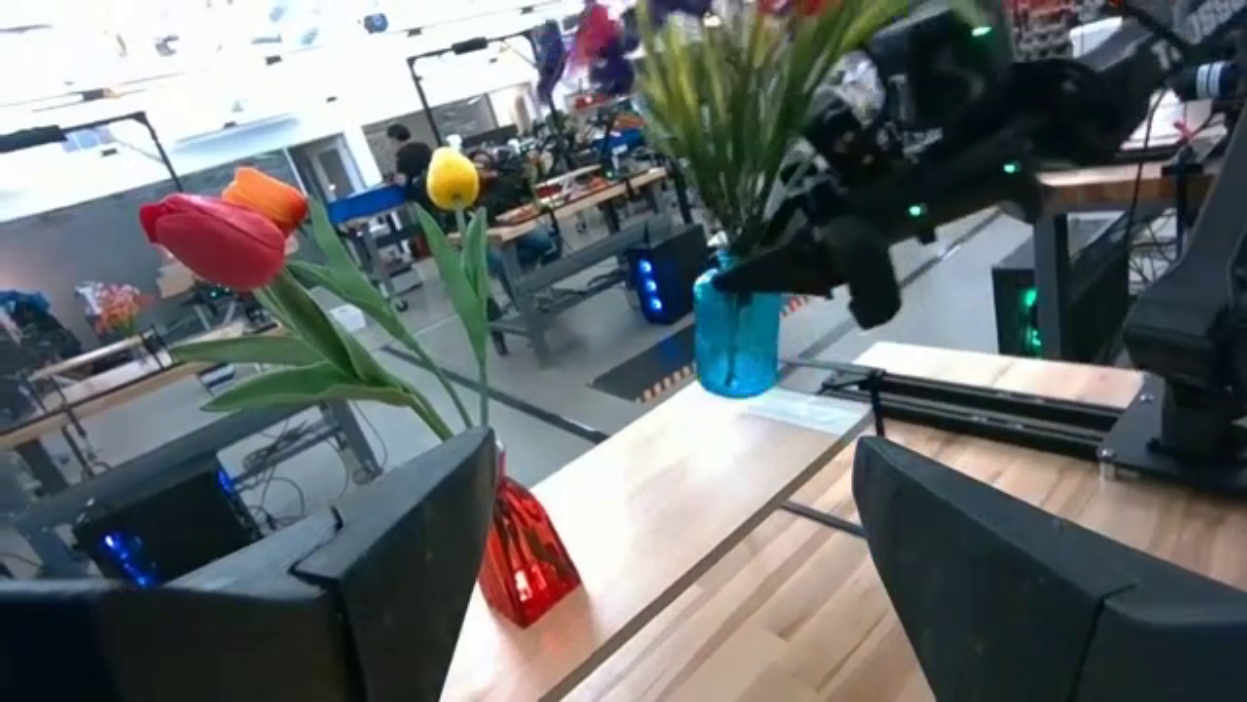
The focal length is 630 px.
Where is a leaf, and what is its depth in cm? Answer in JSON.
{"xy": [254, 350], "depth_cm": 29.8}
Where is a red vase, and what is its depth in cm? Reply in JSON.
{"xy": [530, 576], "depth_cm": 40.6}
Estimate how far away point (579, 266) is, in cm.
370.5
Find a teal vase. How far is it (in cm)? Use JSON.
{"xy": [737, 314], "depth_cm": 46.7}
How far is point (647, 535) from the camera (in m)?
0.461
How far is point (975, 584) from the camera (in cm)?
7.6
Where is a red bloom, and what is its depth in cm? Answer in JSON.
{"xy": [219, 236], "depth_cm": 22.8}
